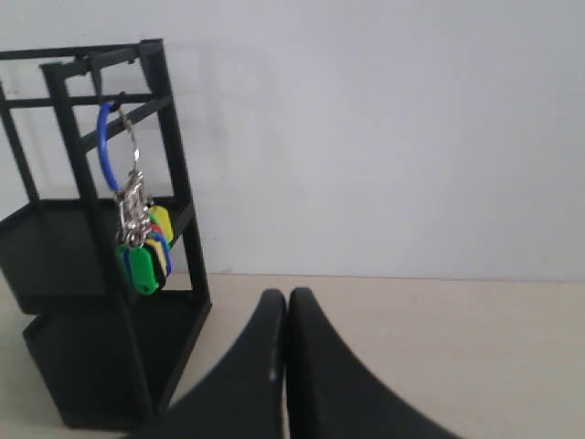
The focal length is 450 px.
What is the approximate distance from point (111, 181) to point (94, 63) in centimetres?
9.7

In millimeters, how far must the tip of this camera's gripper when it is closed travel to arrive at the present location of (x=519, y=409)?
479

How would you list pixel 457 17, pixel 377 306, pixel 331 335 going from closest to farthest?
pixel 331 335 → pixel 457 17 → pixel 377 306

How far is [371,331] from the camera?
0.615 meters

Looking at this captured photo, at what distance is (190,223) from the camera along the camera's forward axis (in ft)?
2.026

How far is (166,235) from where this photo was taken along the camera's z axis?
467 mm

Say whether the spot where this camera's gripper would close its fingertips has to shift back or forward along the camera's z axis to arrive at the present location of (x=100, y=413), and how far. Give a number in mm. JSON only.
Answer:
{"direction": "forward", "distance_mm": 374}

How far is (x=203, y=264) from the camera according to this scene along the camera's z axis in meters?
0.660

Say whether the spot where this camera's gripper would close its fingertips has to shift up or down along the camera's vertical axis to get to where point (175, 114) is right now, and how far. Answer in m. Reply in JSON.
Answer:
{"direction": "up", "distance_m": 0.139}

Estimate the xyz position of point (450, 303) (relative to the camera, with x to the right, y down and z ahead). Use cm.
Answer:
(23.2, 14.9, 66.2)

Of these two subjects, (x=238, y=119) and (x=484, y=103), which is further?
(x=238, y=119)

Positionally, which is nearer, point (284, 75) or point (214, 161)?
point (284, 75)

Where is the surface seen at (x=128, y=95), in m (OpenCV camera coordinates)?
(-0.193, -0.125, 0.538)

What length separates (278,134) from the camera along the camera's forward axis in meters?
0.652

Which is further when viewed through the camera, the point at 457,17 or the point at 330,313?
the point at 330,313

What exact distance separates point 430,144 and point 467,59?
116mm

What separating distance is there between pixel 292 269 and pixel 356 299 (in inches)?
4.84

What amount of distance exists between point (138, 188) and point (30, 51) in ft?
0.940

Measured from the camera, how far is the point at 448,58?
1.890 feet

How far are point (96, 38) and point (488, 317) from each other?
0.665 m

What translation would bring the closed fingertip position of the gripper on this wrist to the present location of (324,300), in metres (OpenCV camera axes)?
(0.051, 0.119, 0.567)

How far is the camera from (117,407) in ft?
1.655

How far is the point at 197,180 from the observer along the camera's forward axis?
0.704 metres

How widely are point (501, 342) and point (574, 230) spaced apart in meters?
0.205

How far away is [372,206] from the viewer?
678mm

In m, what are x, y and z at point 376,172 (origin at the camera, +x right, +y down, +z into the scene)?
(0.124, -0.042, 0.655)

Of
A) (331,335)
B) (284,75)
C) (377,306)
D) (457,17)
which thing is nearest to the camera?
(331,335)
